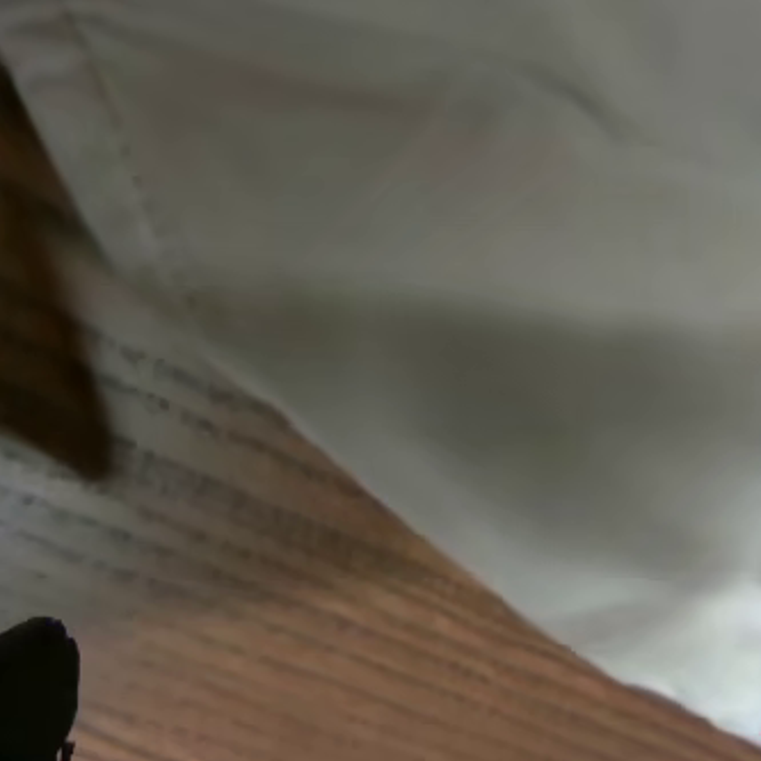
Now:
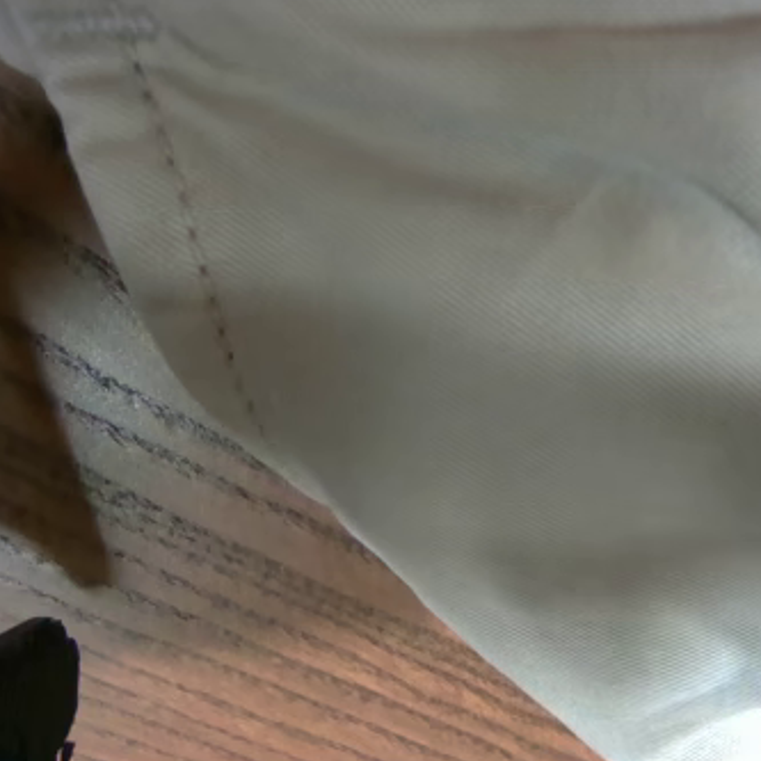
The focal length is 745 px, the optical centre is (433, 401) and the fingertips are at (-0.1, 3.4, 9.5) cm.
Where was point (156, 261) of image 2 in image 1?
[99, 174]
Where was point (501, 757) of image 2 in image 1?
[479, 682]
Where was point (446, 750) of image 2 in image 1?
[426, 677]
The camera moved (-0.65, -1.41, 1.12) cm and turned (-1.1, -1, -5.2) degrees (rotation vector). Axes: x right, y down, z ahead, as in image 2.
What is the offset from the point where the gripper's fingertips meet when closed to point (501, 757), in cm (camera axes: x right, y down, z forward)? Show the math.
Match in image 1: (479, 682)
Lens distortion: small
With the camera's turn undone = (479, 682) rotated by (1.1, 1, 5.2) degrees = (467, 670)
Disparity in y = 670 − 757 = -87 px
Pixels from centre = 670 − 401 = 269 px
Depth = (focal length × move down − pixels from centre × move ahead) ÷ disparity = (745 × (-1.41) − 269 × 1.12) ÷ (-87) = (-1050.45 − 301.28) ÷ (-87) = -1351.73 ÷ (-87) = 15.5 cm
Right of the camera = (x − centre x) × depth ÷ focal length = (501 − 433) × 15.5 ÷ 745 = 1.4 cm
Down from the camera = (y − centre y) × depth ÷ focal length = (757 − 401) × 15.5 ÷ 745 = 7.4 cm
Offset = (right, down, depth) − fingertips = (1.4, 7.4, 15.5) − (-0.1, 3.4, 9.5) = (1.5, 4.0, 6.0) cm
Between the fingers? no
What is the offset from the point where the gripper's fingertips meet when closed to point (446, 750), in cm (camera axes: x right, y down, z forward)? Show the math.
Match in image 1: (426, 677)
Lens distortion: small
With the camera's turn undone = (426, 677) rotated by (1.1, 1, 5.2) degrees = (415, 660)
Disparity in y = 660 − 750 = -90 px
Pixels from centre = 660 − 401 = 259 px
Depth = (focal length × move down − pixels from centre × move ahead) ÷ disparity = (745 × (-1.41) − 259 × 1.12) ÷ (-90) = (-1050.45 − 290.08) ÷ (-90) = -1340.53 ÷ (-90) = 14.9 cm
Right of the camera = (x − centre x) × depth ÷ focal length = (446 − 433) × 14.9 ÷ 745 = 0.3 cm
Down from the camera = (y − centre y) × depth ÷ focal length = (750 − 401) × 14.9 ÷ 745 = 7.0 cm
Offset = (right, down, depth) − fingertips = (0.3, 7.0, 14.9) − (-0.1, 3.4, 9.5) = (0.4, 3.6, 5.4) cm
Between the fingers? no
